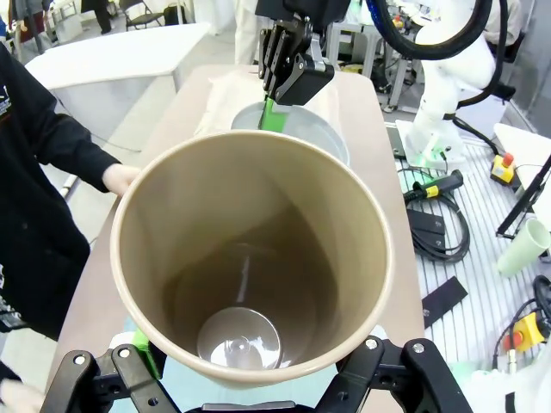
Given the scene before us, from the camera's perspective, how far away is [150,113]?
2365mm

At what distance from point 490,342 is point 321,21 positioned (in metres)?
0.72

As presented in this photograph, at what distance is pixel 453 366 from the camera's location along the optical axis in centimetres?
51.4

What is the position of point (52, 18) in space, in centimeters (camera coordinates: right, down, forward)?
(-303.4, -273.2, 298.6)

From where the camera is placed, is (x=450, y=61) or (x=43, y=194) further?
(x=450, y=61)

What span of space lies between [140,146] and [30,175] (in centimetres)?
173.5

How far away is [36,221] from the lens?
47.0 centimetres

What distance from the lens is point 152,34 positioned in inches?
50.94

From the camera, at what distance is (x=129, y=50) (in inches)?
46.37

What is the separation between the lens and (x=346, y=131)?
2.463 feet

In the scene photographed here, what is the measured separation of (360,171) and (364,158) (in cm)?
4.8

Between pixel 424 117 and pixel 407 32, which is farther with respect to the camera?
pixel 407 32

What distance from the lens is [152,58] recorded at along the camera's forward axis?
1.09 metres

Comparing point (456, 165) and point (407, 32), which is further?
point (407, 32)

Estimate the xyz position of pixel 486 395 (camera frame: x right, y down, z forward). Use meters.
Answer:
(0.380, 0.319, 0.381)

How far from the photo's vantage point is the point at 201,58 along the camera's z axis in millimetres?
3047

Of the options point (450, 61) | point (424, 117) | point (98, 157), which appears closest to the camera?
point (98, 157)

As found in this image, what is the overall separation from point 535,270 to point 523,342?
279 millimetres

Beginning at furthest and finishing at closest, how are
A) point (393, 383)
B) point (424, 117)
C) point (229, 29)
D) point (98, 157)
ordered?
point (229, 29) → point (424, 117) → point (98, 157) → point (393, 383)

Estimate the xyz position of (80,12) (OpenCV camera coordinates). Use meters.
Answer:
(-2.844, -3.026, 3.384)

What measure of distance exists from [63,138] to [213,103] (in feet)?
1.37

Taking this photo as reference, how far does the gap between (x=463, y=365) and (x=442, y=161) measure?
0.62 meters

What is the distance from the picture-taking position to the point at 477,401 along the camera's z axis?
0.40m
